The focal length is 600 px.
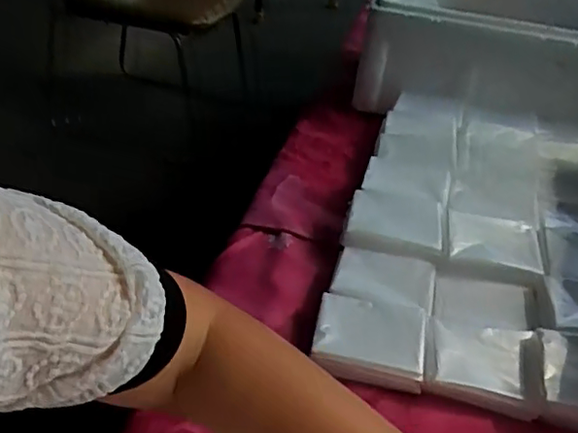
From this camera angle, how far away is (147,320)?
29.1 cm

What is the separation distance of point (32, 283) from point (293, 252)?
1.122 ft

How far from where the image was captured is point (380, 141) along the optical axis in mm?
671

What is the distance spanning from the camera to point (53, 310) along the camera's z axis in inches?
10.18

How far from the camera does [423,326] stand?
49.1cm

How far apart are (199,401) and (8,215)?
0.144 metres

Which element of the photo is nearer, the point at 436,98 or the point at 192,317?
the point at 192,317

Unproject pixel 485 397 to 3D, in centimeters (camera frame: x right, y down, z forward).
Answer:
(14.6, 13.5, 45.2)

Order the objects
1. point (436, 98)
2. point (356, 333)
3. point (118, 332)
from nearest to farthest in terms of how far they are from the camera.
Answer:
point (118, 332)
point (356, 333)
point (436, 98)

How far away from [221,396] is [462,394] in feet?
0.715

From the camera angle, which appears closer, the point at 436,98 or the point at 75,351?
the point at 75,351

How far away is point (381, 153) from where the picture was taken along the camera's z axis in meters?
0.652

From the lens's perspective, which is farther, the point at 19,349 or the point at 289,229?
the point at 289,229

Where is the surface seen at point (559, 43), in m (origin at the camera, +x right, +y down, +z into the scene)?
(0.293, -0.188, 0.661)

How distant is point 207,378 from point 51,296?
0.100 metres

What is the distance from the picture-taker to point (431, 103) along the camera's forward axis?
0.730 meters

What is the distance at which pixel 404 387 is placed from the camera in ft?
1.504

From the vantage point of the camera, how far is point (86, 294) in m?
0.271

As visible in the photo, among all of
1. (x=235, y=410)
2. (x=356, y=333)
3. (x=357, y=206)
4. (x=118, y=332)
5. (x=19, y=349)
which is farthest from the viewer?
(x=357, y=206)

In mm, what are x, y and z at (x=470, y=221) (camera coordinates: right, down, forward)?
(170, 5, 568)

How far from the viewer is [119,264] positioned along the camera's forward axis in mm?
292

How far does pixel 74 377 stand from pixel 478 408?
308 mm

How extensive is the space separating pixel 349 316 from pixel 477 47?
0.351m
